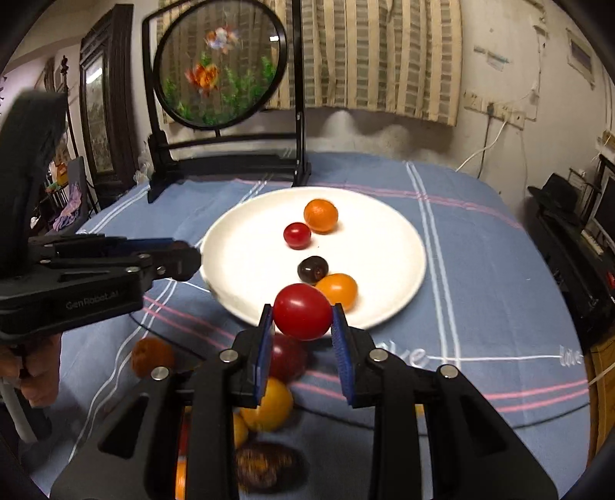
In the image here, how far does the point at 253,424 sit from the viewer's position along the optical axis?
4.74 inches

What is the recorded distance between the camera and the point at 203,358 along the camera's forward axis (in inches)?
7.20

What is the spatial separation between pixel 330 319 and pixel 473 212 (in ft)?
1.196

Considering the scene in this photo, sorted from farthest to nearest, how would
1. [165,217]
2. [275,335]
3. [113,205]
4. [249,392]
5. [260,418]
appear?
1. [113,205]
2. [165,217]
3. [275,335]
4. [260,418]
5. [249,392]

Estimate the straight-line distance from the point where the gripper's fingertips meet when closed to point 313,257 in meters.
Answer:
0.114

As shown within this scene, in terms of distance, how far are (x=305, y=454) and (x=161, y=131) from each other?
61.8cm

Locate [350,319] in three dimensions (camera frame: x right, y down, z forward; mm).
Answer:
(41, 60, 200)

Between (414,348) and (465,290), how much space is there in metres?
0.099

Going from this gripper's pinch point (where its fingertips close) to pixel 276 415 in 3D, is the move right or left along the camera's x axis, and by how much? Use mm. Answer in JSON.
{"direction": "left", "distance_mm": 19}

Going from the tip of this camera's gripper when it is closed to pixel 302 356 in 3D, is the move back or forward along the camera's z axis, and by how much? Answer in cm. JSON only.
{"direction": "forward", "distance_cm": 3.3}

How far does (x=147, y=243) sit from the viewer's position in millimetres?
148

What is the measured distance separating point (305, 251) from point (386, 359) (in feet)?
0.718

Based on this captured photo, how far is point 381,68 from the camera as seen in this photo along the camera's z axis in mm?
662

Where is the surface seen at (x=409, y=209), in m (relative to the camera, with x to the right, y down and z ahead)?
(0.163, -0.064, 0.338)

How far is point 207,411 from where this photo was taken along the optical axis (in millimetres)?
48

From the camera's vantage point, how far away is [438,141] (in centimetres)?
82.2

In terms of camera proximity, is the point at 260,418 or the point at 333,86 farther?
the point at 333,86

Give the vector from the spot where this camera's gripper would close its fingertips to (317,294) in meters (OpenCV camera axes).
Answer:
(0.005, -0.016, -0.016)

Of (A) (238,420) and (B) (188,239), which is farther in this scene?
(B) (188,239)

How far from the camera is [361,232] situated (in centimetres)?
30.8

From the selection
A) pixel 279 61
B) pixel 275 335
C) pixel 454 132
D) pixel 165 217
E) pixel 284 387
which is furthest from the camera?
pixel 454 132

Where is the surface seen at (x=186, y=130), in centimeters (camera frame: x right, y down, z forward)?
(-67.2, -68.7, 110.4)

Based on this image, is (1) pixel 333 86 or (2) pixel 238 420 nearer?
(2) pixel 238 420

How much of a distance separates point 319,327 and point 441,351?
0.144m

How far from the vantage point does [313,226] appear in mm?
302

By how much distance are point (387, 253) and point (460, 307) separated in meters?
0.108

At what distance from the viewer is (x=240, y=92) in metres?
0.350
